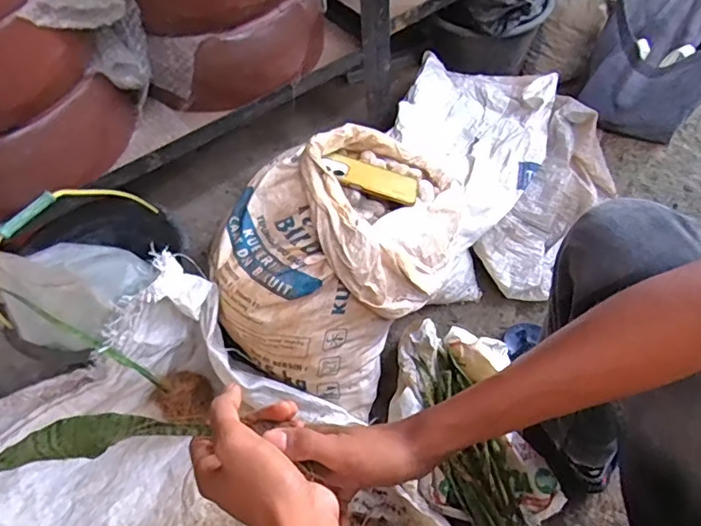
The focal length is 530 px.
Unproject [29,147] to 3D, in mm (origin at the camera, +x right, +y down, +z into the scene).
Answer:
(-395, -143, 687)

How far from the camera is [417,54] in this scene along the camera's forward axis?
121.5 centimetres

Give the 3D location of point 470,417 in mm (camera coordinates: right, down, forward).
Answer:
(88, 113, 387)

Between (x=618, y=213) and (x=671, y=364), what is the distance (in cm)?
14.3

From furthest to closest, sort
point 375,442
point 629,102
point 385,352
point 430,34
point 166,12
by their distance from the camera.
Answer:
point 430,34 > point 629,102 > point 385,352 > point 166,12 > point 375,442

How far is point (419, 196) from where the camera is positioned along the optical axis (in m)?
0.877

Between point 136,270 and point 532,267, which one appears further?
point 532,267

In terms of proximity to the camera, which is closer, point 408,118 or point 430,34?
point 408,118

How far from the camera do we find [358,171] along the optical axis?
2.821ft

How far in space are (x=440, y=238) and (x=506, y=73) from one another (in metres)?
0.475

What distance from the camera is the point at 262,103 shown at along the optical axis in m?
0.827

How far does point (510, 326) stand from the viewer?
0.918m

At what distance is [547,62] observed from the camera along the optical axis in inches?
47.19

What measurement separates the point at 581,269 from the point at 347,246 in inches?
14.34

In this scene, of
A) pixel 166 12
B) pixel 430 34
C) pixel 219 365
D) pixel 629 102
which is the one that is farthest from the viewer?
pixel 430 34

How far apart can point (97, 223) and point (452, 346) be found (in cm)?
62.5

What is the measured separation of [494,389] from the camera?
0.383m

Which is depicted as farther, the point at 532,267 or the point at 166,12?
the point at 532,267

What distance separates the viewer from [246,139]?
1185mm

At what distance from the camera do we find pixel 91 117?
729mm

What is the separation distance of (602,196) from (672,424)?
71.0 cm

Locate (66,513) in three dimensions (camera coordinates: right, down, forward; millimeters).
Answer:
(-419, 371, 820)

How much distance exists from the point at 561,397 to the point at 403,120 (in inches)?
27.76
